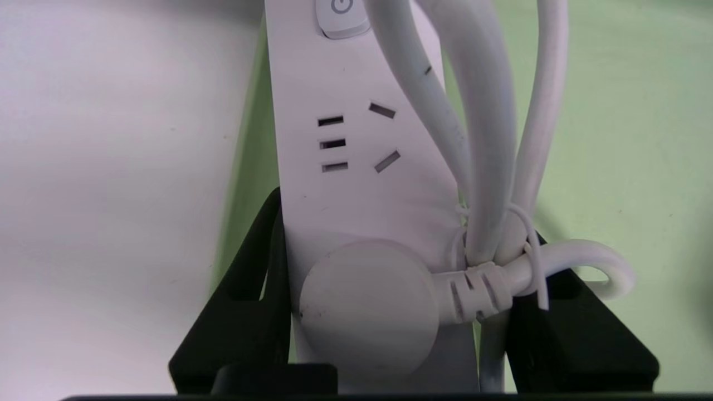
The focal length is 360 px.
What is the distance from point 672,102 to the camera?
0.14 meters

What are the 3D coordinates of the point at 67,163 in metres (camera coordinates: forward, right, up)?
(0.148, -0.120, 0.016)

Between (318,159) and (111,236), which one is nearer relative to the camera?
(318,159)

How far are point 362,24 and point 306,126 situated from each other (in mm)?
35

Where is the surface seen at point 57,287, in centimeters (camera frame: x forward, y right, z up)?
(14.9, -12.5, -3.6)

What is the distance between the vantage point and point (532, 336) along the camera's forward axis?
8.1 centimetres

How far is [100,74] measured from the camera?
146 millimetres

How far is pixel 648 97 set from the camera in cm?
13.9

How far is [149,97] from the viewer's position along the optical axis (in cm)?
14.6

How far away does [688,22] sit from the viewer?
13.7 centimetres

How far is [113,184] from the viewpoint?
5.80 inches

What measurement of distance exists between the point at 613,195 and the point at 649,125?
30 mm

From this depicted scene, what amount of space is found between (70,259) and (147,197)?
4.3cm

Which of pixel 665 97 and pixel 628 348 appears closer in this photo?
pixel 628 348

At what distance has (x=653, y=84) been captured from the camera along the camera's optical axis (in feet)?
0.46

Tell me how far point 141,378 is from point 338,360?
0.12 meters
